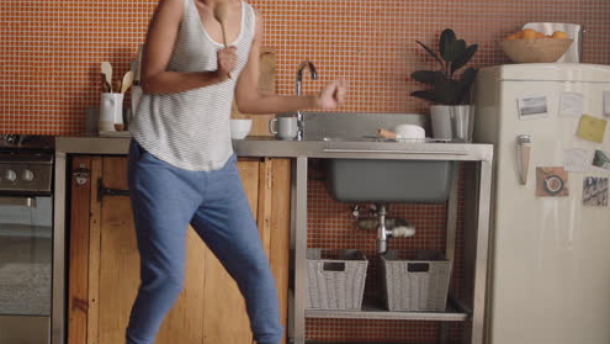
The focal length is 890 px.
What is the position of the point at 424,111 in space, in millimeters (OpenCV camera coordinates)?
(502, -256, 3792)

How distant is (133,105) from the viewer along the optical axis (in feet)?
11.5

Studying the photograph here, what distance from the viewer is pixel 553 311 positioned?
328 centimetres

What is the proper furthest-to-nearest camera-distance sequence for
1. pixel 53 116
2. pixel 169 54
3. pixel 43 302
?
pixel 53 116, pixel 43 302, pixel 169 54

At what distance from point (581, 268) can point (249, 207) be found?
1253 millimetres

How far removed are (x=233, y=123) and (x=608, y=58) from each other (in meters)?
1.65

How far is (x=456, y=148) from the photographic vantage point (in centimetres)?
318

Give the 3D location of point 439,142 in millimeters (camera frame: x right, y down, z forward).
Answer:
(492, -109, 3311)

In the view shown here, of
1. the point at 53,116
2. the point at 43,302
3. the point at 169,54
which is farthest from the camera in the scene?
the point at 53,116

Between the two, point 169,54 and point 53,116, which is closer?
point 169,54

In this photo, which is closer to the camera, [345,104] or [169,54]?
[169,54]

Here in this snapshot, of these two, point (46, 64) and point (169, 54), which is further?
point (46, 64)

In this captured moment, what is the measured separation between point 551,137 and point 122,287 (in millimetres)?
1609

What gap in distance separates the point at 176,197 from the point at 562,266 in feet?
4.81

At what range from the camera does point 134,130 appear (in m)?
2.67

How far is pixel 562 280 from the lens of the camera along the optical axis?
10.7 ft

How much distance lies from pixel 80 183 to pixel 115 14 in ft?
3.01

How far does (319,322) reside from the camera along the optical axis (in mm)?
3803

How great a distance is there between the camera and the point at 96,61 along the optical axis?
3.69 metres

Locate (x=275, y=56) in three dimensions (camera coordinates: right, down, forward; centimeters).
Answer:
(-12, -49, 372)

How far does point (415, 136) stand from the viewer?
3359 millimetres

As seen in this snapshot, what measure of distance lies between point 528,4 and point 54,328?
231cm

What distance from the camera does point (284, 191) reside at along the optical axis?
3152mm
